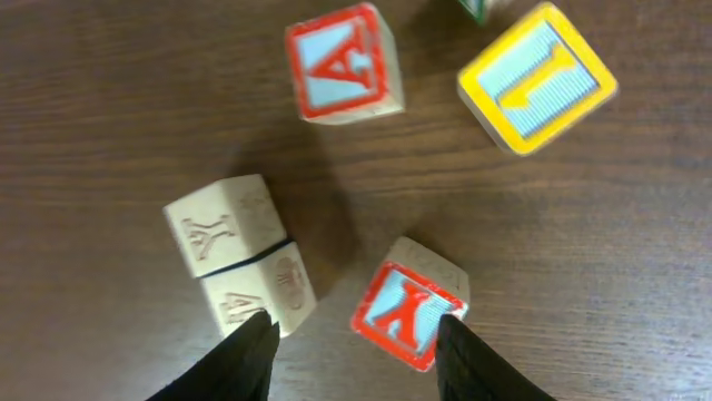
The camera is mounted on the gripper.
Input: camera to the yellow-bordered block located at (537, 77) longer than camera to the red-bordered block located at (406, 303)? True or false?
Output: False.
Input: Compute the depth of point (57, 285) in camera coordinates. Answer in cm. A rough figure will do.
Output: 21 centimeters.
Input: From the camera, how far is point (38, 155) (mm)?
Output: 197 millimeters.
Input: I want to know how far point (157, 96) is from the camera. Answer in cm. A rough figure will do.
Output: 17 centimeters.
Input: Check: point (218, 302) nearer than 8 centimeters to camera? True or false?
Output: False.
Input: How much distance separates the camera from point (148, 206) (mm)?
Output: 181 millimeters.
